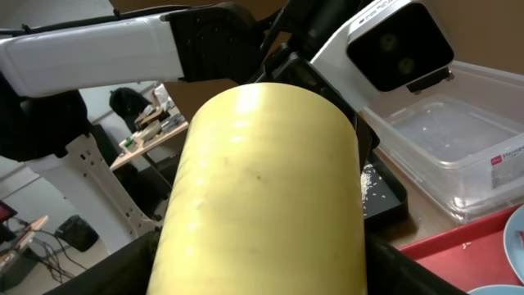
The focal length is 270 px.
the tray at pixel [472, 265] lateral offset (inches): right 10
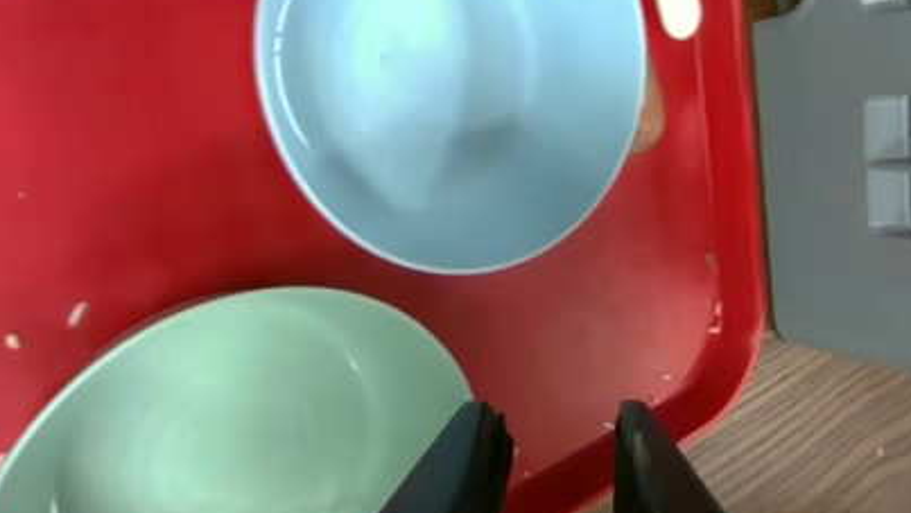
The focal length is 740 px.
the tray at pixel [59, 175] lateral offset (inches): left 5
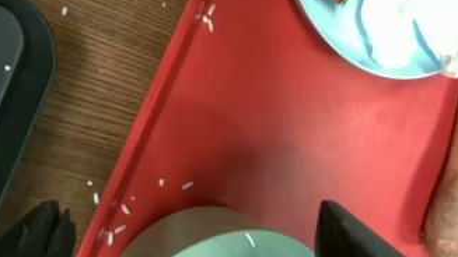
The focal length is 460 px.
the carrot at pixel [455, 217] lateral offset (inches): right 7
